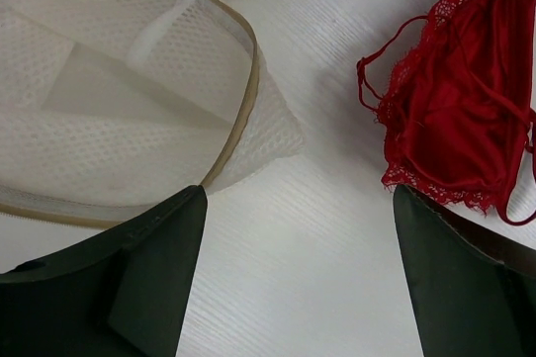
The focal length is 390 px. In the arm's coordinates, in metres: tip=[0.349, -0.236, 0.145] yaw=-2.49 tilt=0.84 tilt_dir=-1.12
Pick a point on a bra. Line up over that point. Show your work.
Bra: pixel (463, 106)
Where the gripper would land: (260, 164)
Offset right in the picture ≈ 0.146 m
Offset up in the picture ≈ 0.041 m
Picture right, in the arm's axes = (cos(yaw), sin(yaw)) = (cos(-2.49), sin(-2.49)) = (-0.795, -0.606)
Picture up, in the arm's axes = (-sin(yaw), cos(yaw)) = (0.606, -0.795)
Move = offset right × picture right + offset up × picture up = 0.146 × (-0.795, -0.606) + 0.041 × (0.606, -0.795) = (-0.091, -0.121) m
Goal = tip + move = (0.349, -0.236) + (-0.091, -0.121) = (0.258, -0.357) m
Distance to move = √((-0.091)² + (-0.121)²) = 0.151 m
Lined up to begin with (within 0.02 m)? 0.151 ≥ 0.02, so no
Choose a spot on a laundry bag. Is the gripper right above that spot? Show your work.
Laundry bag: pixel (102, 106)
Where the gripper would land: (260, 164)
Offset right in the picture ≈ -0.093 m
Offset up in the picture ≈ 0.038 m
Picture right, in the arm's axes = (cos(yaw), sin(yaw)) = (cos(-2.49), sin(-2.49)) = (-0.795, -0.606)
Picture up, in the arm's axes = (-sin(yaw), cos(yaw)) = (0.606, -0.795)
Move = offset right × picture right + offset up × picture up = -0.093 × (-0.795, -0.606) + 0.038 × (0.606, -0.795) = (0.097, 0.026) m
Goal = tip + move = (0.349, -0.236) + (0.097, 0.026) = (0.446, -0.210) m
Distance to move = √(0.097² + 0.026²) = 0.100 m
Lined up (within 0.02 m)? 0.100 ≥ 0.02, so no
